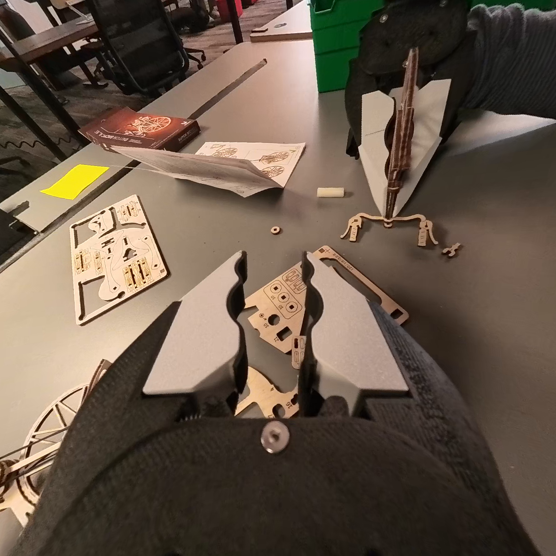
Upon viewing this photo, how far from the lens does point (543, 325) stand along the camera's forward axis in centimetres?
15.0

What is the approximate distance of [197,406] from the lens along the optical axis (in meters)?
0.064

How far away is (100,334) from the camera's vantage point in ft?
0.673

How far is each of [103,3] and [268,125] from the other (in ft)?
6.127

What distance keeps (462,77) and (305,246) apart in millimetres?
167

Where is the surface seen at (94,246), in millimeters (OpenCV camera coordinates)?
(-213, -37, 270)

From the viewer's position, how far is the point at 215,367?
0.069 meters

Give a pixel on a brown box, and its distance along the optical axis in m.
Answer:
[141,129], 0.385 m

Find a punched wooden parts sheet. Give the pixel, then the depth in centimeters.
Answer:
(279, 301), 19.0 centimeters

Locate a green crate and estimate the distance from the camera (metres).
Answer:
(334, 45), 0.331 metres

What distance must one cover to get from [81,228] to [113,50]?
1.902 meters

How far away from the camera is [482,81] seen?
0.691 feet

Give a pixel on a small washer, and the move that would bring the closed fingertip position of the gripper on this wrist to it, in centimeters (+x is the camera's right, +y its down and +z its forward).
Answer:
[275, 230], offset (-0.3, -3.3, 8.5)

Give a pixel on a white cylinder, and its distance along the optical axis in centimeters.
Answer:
[330, 192], 24.4 centimeters

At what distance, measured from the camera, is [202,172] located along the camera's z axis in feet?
0.750

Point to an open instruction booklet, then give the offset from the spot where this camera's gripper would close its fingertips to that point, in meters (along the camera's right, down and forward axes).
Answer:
[228, 168], offset (-0.043, -0.080, 0.052)

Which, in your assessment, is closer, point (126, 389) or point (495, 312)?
point (126, 389)

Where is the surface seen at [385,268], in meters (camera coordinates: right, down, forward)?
(0.089, -0.008, 0.192)

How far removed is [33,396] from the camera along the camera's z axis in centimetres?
18.4

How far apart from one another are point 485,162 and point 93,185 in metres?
0.503

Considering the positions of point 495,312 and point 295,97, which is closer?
point 495,312

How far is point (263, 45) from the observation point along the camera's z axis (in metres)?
0.586
